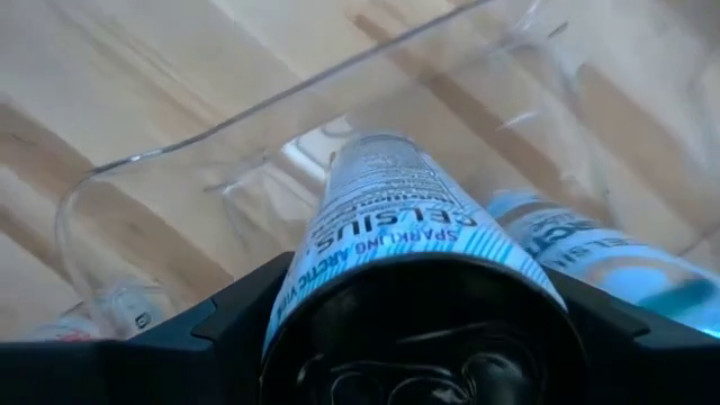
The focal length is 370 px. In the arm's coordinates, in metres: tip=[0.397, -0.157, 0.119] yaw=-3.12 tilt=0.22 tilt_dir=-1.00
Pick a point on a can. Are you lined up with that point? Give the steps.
Can: at (411, 268)
Spot straight below the gripper: (401, 264)
Gap right in the image ≈ 0.002 m
Gap up in the image ≈ 0.013 m
Image right, in the arm's axes = (cos(yaw), sin(yaw)) = (cos(-3.12), sin(-3.12)) = (-1.000, -0.022)
Image up, in the arm's axes = (-sin(yaw), cos(yaw)) = (0.022, -1.000)
Move = gap right × image right + gap up × image up = 0.002 × (-1.000, -0.022) + 0.013 × (0.022, -1.000) = (-0.002, -0.013) m
New position = tip + move = (0.397, -0.157) + (-0.002, -0.013) = (0.395, -0.170) m
Length of the move = √((-0.002)² + (-0.013)²) = 0.013 m
Lined up (within 0.02 m)? 0.013 < 0.02, so yes
